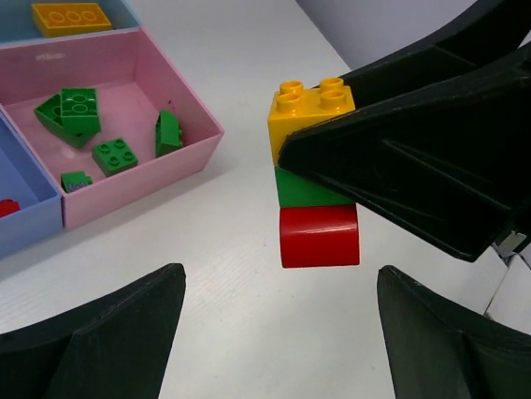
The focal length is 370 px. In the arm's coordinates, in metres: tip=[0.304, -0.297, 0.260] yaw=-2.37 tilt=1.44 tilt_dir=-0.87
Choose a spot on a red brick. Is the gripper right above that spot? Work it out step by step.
Red brick: pixel (319, 236)
Going straight down, the gripper lands at: (278, 272)
Offset right in the picture ≈ 0.007 m
Offset up in the picture ≈ 0.007 m
Picture right, in the arm's axes = (cos(yaw), sin(yaw)) = (cos(-2.37), sin(-2.37)) = (-0.717, -0.697)
Picture up, in the arm's axes = (-sin(yaw), cos(yaw)) = (0.697, -0.717)
Move = offset right * picture right + offset up * picture up = 0.007 * (-0.717, -0.697) + 0.007 * (0.697, -0.717) = (0.000, -0.010) m
Goal = tip + move = (0.304, -0.297) + (0.000, -0.010) = (0.304, -0.307) m
Length of the move = sqrt(0.000^2 + (-0.010)^2) = 0.010 m
Lined up (within 0.02 m)? 0.010 < 0.02, so yes
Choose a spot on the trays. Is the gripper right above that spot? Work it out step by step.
Trays: pixel (136, 183)
Going straight down, the gripper lands at: (278, 272)
Offset right in the picture ≈ -0.060 m
Offset up in the picture ≈ 0.152 m
Picture right, in the arm's axes = (cos(yaw), sin(yaw)) = (cos(-2.37), sin(-2.37)) = (-0.717, -0.697)
Picture up, in the arm's axes = (-sin(yaw), cos(yaw)) = (0.697, -0.717)
Move = offset right * picture right + offset up * picture up = -0.060 * (-0.717, -0.697) + 0.152 * (0.697, -0.717) = (0.149, -0.067) m
Goal = tip + move = (0.304, -0.297) + (0.149, -0.067) = (0.453, -0.364) m
Length of the move = sqrt(0.149^2 + (-0.067)^2) = 0.163 m
Lined up (within 0.02 m)? 0.163 >= 0.02, so no
